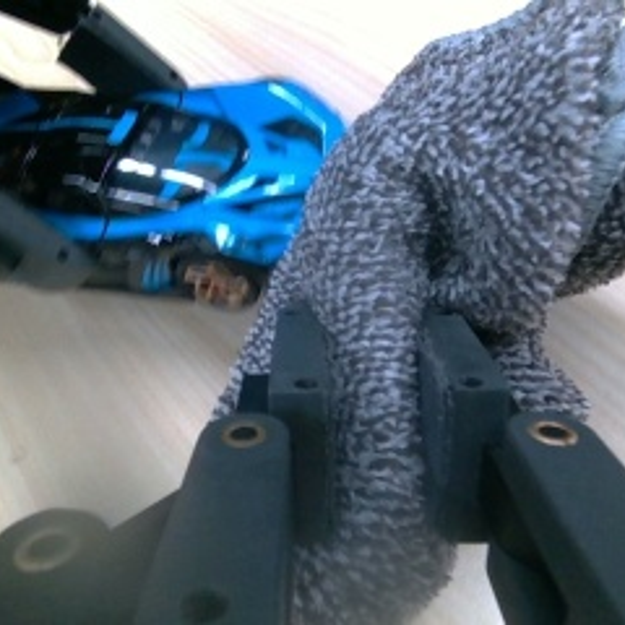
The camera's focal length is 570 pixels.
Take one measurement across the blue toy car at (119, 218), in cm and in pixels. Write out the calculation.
True size ≈ 5.4 cm
Opposite edges: (118, 287), (123, 100)
Size in pixels = sqrt((123 - 118)^2 + (287 - 100)^2) = 187 px
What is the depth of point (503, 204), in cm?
8.3
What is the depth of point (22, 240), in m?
0.14
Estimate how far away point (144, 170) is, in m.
0.15
